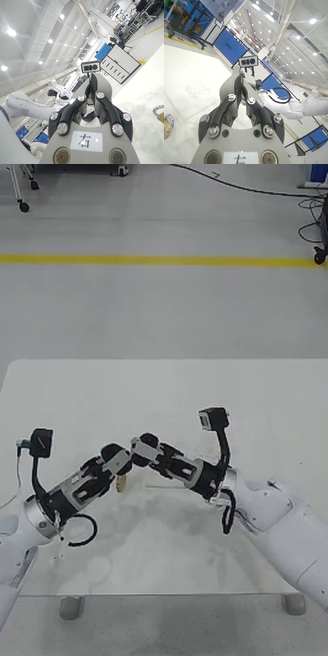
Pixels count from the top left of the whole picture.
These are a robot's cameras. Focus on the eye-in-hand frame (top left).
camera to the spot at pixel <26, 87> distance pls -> 4490 mm
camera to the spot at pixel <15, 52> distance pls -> 2913 mm
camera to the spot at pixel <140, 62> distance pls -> 1967 mm
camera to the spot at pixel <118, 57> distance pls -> 1845 mm
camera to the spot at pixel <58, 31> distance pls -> 3675 mm
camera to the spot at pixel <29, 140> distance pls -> 4374 mm
